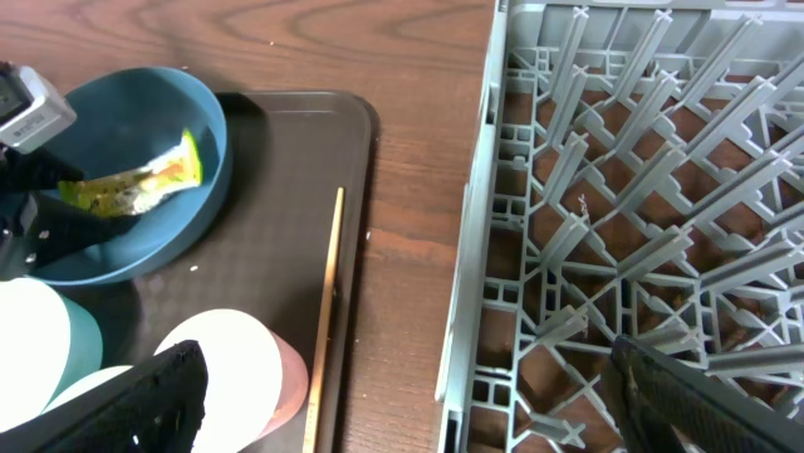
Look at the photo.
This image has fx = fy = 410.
[request] Is the black tray @ (249,269) neither left of the centre nor in the exact middle of the photo?
[reply] no
[request] Was the camera aimed too far right to have the black tray @ (249,269) centred?
[reply] yes
